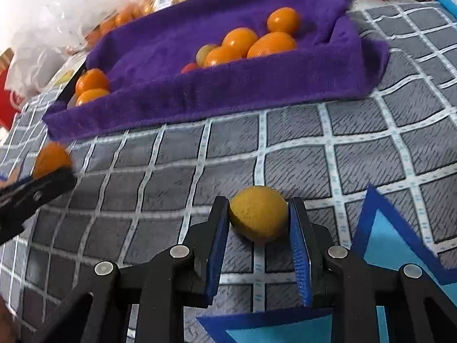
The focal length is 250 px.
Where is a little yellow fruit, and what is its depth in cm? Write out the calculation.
Pixel: (257, 211)
Endpoints: (259, 185), (259, 243)
Span in pixels = 243 - 185 = 58 px
Actual span ≈ 2.6 cm
Distance from the camera = focal length × actual span / span in pixels = 250 × 2.6 / 58 = 11.2 cm
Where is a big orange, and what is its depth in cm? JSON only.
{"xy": [275, 42], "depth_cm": 17.6}
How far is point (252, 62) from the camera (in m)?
0.163
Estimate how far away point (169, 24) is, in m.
0.325
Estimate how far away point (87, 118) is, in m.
0.200
